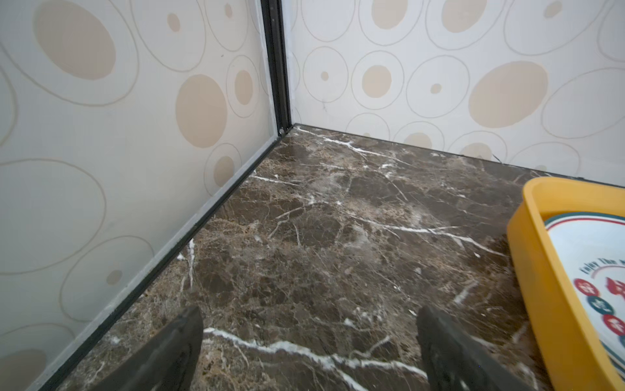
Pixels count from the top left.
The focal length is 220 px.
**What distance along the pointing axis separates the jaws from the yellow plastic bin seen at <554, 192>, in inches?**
Approximately 6.8 inches.

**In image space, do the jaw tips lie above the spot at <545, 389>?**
Yes.

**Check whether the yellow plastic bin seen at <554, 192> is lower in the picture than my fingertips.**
No.

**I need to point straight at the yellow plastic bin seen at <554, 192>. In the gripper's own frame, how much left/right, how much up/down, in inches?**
11.7 inches to the right / 1.0 inches down.

